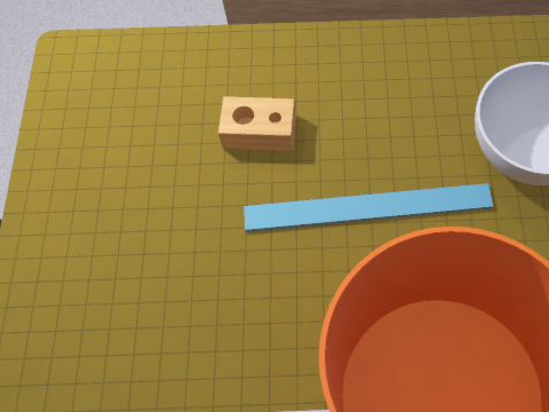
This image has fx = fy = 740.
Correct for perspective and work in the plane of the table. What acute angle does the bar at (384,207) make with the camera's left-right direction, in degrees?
Roughly 3°.
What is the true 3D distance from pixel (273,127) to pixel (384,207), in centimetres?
Roughly 12.6 centimeters.
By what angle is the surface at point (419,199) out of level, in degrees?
Roughly 0°.
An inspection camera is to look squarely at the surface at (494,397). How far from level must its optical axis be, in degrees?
Roughly 90°.
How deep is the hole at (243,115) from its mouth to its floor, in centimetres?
Roughly 1.9 centimeters.
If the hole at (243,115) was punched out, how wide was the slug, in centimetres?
Roughly 2.1 centimeters.
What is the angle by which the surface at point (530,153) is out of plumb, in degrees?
Roughly 90°.
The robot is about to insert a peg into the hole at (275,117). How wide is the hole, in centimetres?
Roughly 1.2 centimeters.
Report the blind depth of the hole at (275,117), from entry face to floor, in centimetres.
Roughly 1.5 centimeters.
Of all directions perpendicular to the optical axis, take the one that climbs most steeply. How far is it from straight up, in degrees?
Roughly 62°.
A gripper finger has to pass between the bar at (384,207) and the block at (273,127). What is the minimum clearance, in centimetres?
Roughly 5.6 centimeters.
